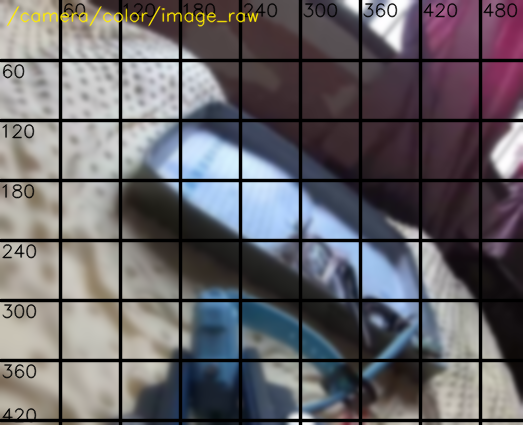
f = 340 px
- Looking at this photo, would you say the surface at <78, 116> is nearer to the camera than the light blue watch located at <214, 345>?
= No
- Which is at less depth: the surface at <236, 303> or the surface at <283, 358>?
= surface at <236, 303>
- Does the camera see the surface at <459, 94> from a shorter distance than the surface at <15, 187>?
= No
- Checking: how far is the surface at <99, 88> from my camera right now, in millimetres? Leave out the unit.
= 275
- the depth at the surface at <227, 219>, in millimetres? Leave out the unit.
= 290
